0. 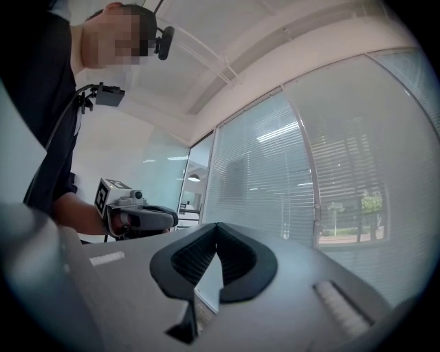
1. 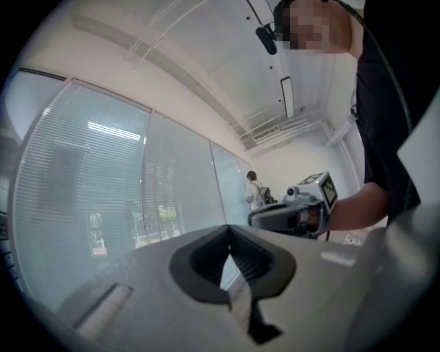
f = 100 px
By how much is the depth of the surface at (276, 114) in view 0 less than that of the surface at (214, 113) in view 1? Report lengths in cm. 162.4 centimetres
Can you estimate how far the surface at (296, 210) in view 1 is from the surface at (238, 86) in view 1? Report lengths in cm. 252.3 centimetres
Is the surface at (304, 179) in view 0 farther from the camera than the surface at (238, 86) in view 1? no
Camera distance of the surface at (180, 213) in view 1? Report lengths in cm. 87.8 centimetres
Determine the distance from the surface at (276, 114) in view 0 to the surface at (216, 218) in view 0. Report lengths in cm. 106.5 centimetres
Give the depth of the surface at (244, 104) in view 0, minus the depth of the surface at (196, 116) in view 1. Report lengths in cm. -63.5 centimetres
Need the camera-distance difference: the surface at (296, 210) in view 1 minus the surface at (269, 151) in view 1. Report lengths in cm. -300.4 centimetres
